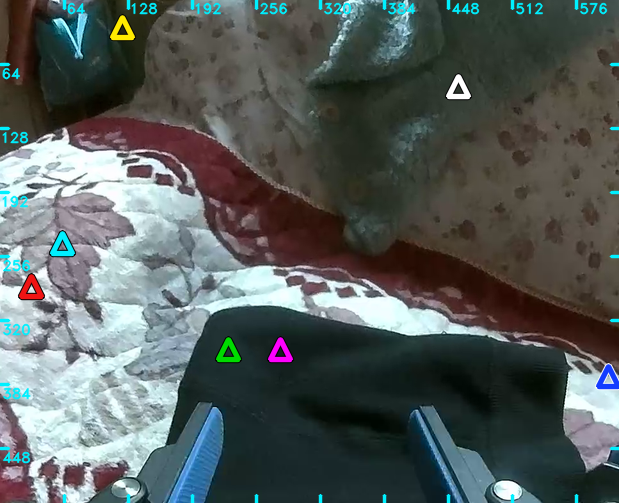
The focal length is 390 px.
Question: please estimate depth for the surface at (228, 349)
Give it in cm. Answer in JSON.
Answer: {"value_cm": 22.4}

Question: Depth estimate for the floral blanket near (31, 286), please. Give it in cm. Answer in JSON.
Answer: {"value_cm": 28.1}

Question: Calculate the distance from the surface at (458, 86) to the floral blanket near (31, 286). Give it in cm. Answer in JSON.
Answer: {"value_cm": 51.2}

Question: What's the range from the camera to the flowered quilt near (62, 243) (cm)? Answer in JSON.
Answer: {"value_cm": 32.1}

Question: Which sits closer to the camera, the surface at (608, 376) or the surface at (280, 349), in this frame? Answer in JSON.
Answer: {"value": "surface at (280, 349)"}

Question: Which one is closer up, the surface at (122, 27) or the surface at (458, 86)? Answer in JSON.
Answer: {"value": "surface at (458, 86)"}

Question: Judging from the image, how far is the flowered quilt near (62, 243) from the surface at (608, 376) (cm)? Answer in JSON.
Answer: {"value_cm": 55.4}

